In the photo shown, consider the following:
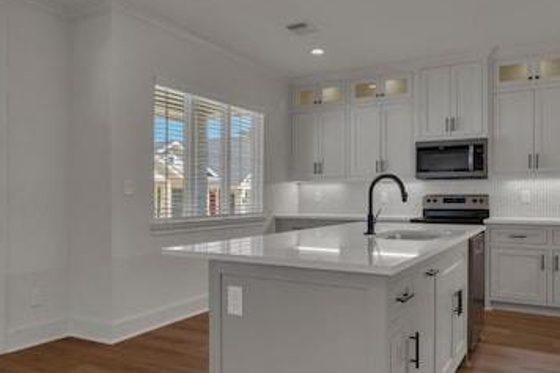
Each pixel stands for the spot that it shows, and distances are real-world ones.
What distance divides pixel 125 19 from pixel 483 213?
4.12 meters

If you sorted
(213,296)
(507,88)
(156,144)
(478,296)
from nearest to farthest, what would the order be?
(213,296) < (478,296) < (156,144) < (507,88)

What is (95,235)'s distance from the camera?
389 centimetres

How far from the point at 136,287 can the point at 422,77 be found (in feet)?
12.6

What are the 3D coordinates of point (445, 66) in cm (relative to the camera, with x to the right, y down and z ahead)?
(187, -134, 531)

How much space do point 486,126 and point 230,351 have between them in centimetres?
412

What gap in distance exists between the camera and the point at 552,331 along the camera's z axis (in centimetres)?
401

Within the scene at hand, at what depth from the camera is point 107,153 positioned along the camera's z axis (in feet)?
12.6

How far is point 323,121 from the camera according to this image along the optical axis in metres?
6.15

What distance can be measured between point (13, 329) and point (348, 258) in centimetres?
307

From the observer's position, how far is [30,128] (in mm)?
3785

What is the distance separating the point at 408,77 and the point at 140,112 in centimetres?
316

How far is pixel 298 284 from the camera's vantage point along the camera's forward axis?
1.86 m

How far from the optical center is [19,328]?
12.0 feet

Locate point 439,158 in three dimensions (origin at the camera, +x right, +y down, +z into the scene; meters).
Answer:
(1.80, -0.31, 5.31)

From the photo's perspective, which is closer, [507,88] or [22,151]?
[22,151]

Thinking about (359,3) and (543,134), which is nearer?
(359,3)

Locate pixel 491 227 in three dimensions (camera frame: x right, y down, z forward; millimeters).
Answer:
(2186, 428, 4827)

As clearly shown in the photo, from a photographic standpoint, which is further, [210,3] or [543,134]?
[543,134]

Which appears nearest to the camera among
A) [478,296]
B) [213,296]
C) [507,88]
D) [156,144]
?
[213,296]

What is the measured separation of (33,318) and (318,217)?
3.23 meters

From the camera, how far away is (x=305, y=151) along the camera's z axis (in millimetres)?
6278

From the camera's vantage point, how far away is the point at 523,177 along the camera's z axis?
16.5 ft
